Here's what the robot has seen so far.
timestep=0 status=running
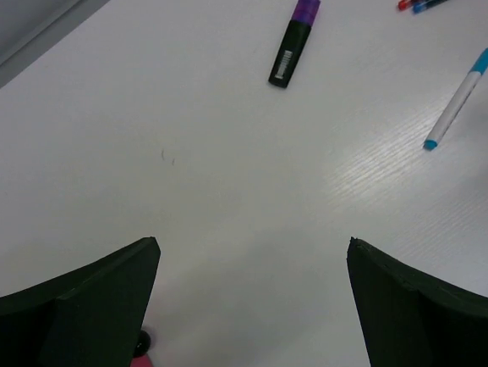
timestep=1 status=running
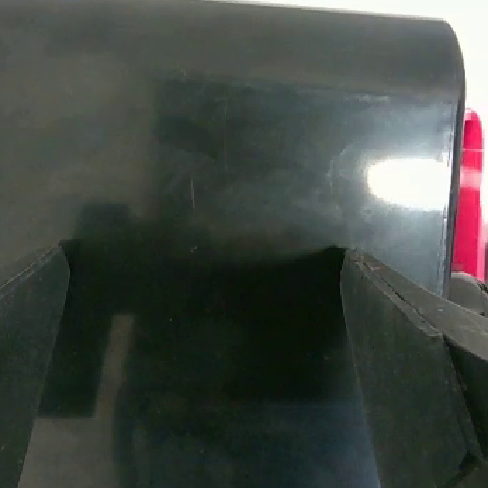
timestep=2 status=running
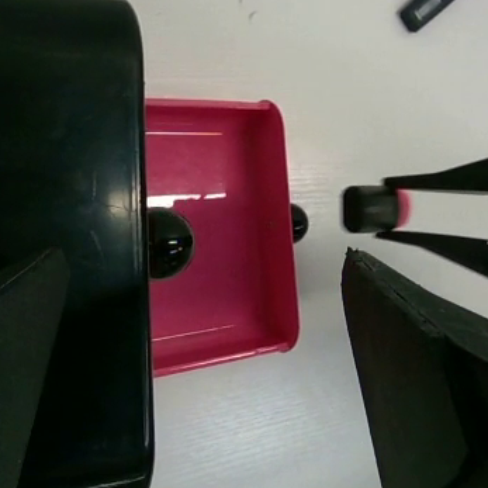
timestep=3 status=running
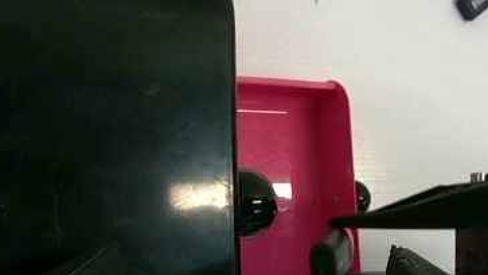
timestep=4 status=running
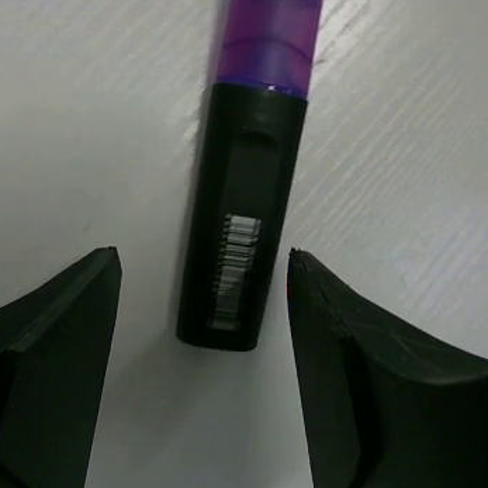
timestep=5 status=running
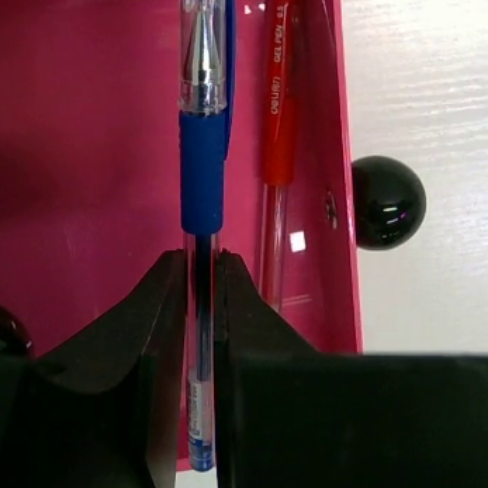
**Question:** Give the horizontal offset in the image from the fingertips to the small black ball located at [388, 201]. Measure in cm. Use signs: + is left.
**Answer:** -5.8

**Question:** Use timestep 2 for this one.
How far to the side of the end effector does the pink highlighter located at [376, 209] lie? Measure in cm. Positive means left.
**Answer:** -8.6

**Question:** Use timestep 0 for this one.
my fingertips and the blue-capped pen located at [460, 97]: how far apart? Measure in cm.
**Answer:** 32.8

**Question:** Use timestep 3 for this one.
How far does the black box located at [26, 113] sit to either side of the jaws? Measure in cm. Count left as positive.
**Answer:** 7.0

